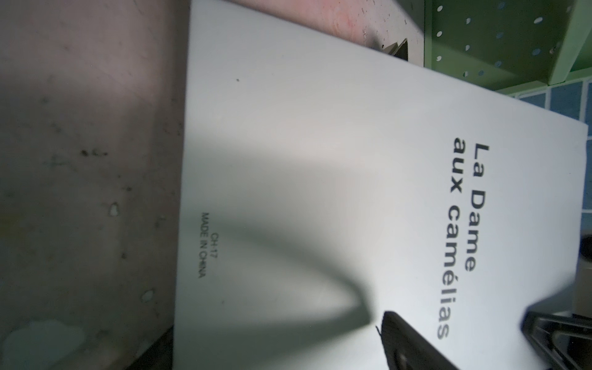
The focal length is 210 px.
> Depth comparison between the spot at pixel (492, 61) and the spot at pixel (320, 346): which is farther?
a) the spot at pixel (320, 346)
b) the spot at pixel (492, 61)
b)
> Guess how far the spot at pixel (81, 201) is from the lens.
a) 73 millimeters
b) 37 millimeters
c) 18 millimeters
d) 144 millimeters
a)
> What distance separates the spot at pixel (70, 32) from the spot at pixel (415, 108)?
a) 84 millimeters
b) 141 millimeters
b)
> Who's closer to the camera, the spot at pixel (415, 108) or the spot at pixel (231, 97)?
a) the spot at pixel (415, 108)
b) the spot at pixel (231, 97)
b)
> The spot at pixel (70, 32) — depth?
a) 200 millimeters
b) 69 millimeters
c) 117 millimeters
b)
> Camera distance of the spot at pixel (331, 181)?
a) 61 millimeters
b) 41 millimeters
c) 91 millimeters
c)
